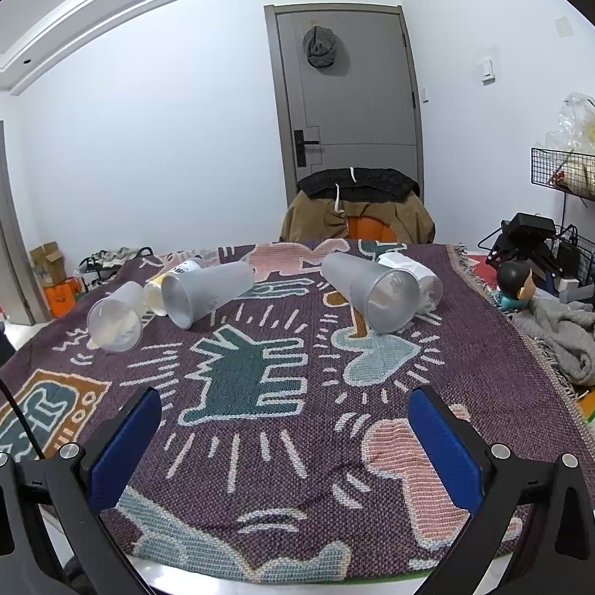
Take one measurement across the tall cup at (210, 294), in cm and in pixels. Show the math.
Physical span ~ 15.2 cm
Edge pixels: (164, 304), (251, 287)
Apparent span = sqrt((251 - 164)**2 + (304 - 287)**2) = 89 px
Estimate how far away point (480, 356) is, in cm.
29.2
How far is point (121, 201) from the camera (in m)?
1.832
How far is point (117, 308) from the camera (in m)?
0.368
